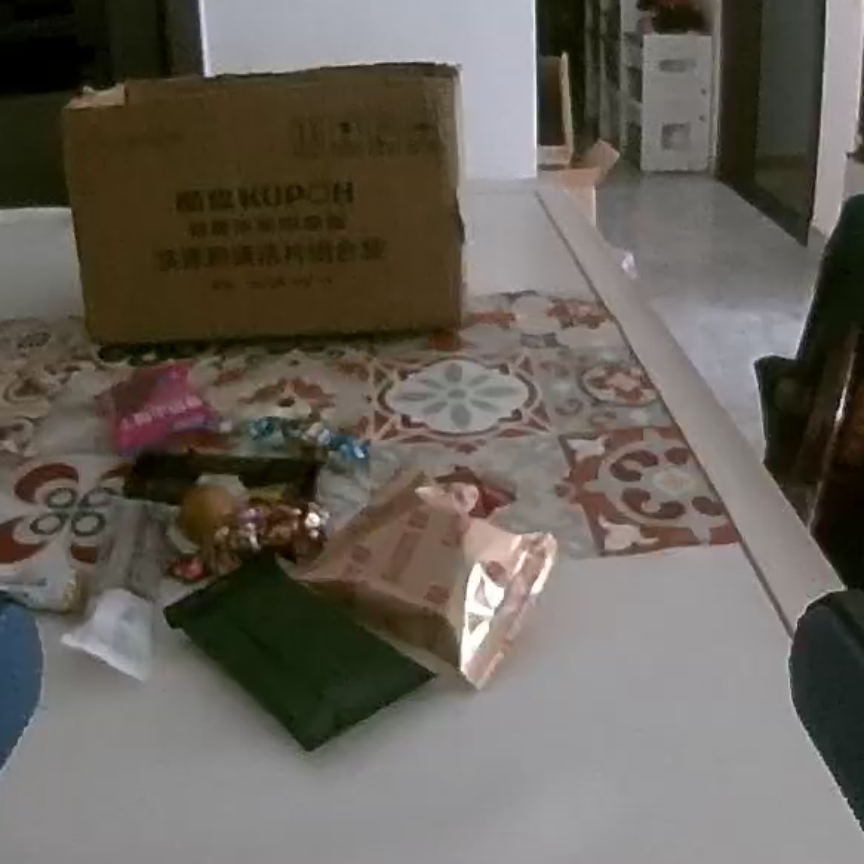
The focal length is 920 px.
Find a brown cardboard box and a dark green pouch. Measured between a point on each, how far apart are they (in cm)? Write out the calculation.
Brown cardboard box: at (283, 202), depth ≈ 51.0 cm
Dark green pouch: at (316, 670), depth ≈ 28.7 cm
Gap in the image plane ≈ 18.8 cm
Depth gap = 51.0 - 28.7 = 22.3 cm
Straight-line distance = sqrt(gap in the image plane^2 + depth gap^2) = sqrt(18.8^2 + 22.3^2) = 29.2 cm
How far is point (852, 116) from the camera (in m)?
2.444
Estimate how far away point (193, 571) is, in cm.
34.8
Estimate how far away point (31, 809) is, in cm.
23.8
